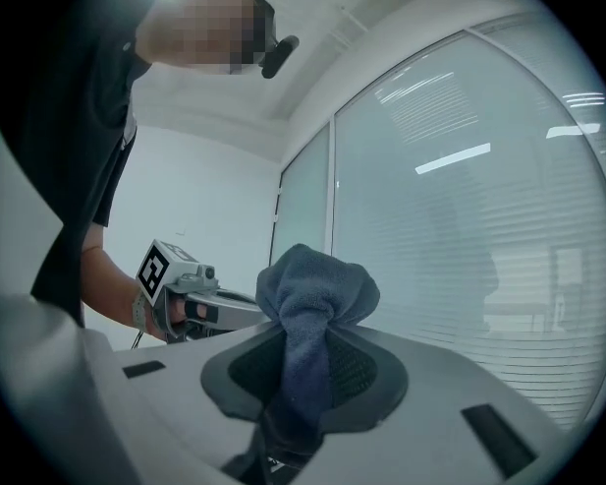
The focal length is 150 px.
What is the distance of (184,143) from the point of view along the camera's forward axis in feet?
3.932

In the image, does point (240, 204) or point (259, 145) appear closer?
point (240, 204)

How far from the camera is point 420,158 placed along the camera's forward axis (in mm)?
416

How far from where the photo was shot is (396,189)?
502mm

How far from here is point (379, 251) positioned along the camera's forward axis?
1.754ft

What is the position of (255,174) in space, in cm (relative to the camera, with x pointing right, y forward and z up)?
(-53.8, 157.0, 77.3)

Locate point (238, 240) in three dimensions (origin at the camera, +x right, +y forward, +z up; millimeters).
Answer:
(-653, 1427, 21)

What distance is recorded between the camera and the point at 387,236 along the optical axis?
51.3 centimetres

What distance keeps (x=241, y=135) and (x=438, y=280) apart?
230.0cm

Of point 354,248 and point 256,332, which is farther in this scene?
point 354,248

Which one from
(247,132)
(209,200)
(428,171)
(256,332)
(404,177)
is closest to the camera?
(256,332)

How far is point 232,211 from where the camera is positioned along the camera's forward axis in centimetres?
141.9

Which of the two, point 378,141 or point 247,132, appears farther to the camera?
point 247,132

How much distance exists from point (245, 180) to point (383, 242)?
4.995 ft

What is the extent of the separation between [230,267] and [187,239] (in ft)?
1.607

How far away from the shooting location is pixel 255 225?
5.011ft

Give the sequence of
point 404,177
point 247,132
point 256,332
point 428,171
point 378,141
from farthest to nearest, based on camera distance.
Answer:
point 247,132, point 378,141, point 404,177, point 428,171, point 256,332

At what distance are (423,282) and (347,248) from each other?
36.1 centimetres

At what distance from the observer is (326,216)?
81.1 centimetres

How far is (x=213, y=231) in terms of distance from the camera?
4.313 ft

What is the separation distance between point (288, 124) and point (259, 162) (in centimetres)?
93.7

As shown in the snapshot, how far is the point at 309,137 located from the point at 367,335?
149.4 cm

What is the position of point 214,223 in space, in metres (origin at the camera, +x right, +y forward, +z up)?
(-0.864, 1.326, 0.185)
